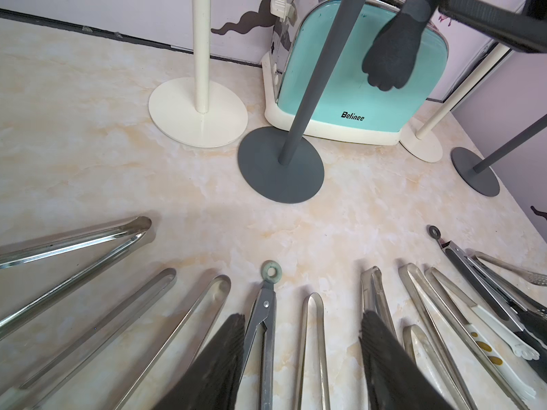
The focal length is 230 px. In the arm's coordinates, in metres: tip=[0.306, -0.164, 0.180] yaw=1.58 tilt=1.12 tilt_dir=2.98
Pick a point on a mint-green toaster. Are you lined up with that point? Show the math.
Mint-green toaster: pixel (363, 114)
Going straight down, the gripper lands at: (243, 351)
Error right in the image ≈ 0.143 m
Error up in the image ≈ 0.316 m
Image right, in the arm's axes = (cos(yaw), sin(yaw)) = (cos(1.58), sin(1.58)) = (-0.009, 1.000)
Image up, in the arm's axes = (-sin(yaw), cos(yaw)) = (-1.000, -0.009)
Move = error right × image right + error up × image up = 0.143 × (-0.009, 1.000) + 0.316 × (-1.000, -0.009) = (-0.317, 0.140) m
Target = tip + move = (0.306, -0.164) + (-0.317, 0.140) = (-0.011, -0.024) m
Distance to move = √((-0.317)² + 0.140²) = 0.347 m
Lined up (within 0.02 m)? 0.347 ≥ 0.02, so no
